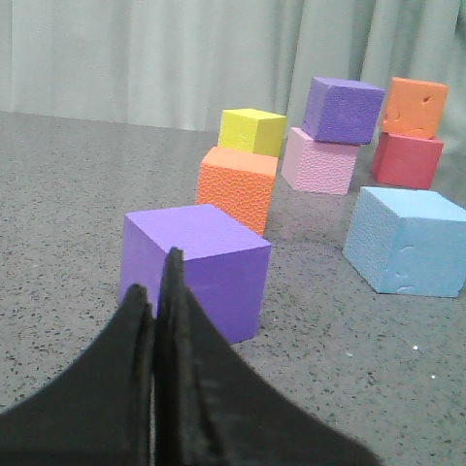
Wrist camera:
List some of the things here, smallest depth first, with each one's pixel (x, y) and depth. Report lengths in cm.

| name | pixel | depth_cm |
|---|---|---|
| purple cube | [226, 262] | 23.9 |
| orange cube | [241, 183] | 37.8 |
| purple cube | [341, 111] | 49.3 |
| pink cube | [309, 164] | 52.1 |
| orange cube | [414, 108] | 56.8 |
| red cube | [401, 160] | 58.1 |
| yellow cube | [249, 130] | 60.2 |

